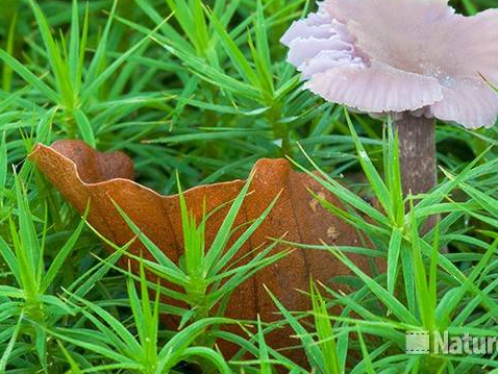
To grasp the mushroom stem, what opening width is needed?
~0.6 cm
